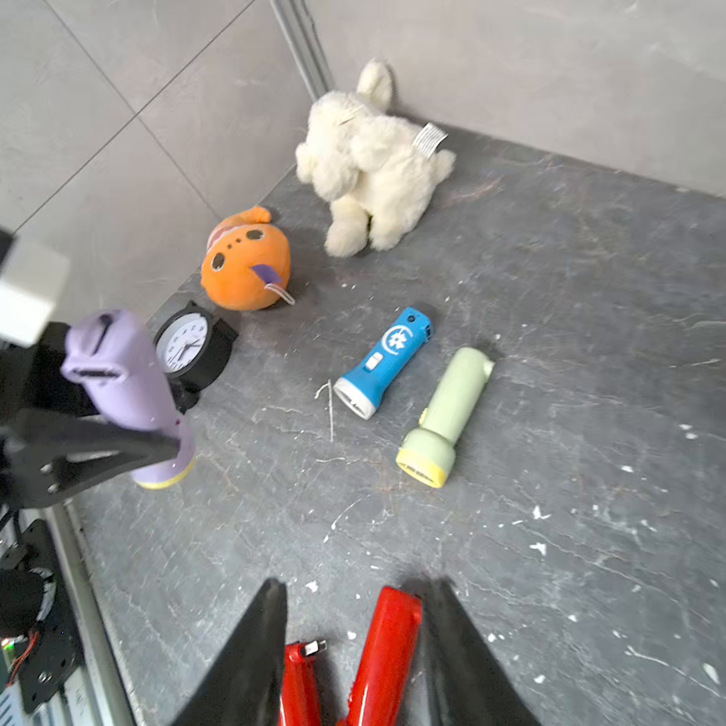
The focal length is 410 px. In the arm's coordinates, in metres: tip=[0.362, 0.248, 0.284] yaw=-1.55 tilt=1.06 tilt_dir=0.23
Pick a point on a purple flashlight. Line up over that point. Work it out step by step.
Purple flashlight: pixel (126, 377)
Spot straight below the gripper: (478, 624)
Error right in the picture ~ -0.128 m
Error up in the picture ~ 0.090 m
Picture right, in the arm's axes = (cos(yaw), sin(yaw)) = (cos(-1.55), sin(-1.55)) = (0.021, -1.000)
Picture up, in the arm's axes = (-sin(yaw), cos(yaw)) = (1.000, 0.021)
Move = error right * picture right + error up * picture up = -0.128 * (0.021, -1.000) + 0.090 * (1.000, 0.021) = (0.087, 0.130) m
Goal = tip + move = (0.362, 0.248) + (0.087, 0.130) = (0.449, 0.378) m
Distance to move = sqrt(0.087**2 + 0.130**2) = 0.156 m
Lined up before the move (within 0.02 m)? 0.156 >= 0.02, so no
